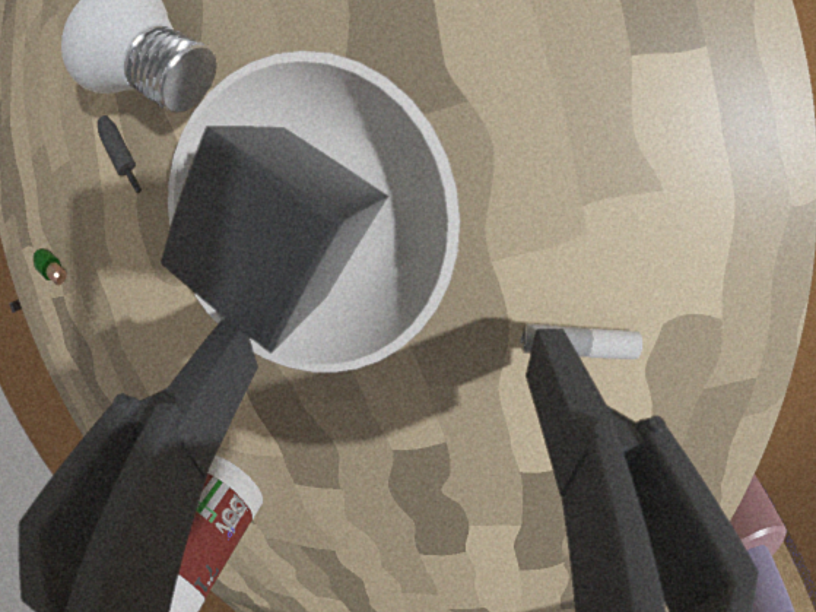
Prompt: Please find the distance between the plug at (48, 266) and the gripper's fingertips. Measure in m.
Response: 0.230m

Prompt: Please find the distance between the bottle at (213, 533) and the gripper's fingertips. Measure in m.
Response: 0.156m

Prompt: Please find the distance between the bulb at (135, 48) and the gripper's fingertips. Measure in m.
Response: 0.134m

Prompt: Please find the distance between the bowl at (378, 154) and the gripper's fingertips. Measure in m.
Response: 0.063m

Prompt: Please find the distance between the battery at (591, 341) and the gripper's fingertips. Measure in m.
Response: 0.069m

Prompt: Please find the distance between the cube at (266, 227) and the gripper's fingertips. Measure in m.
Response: 0.057m

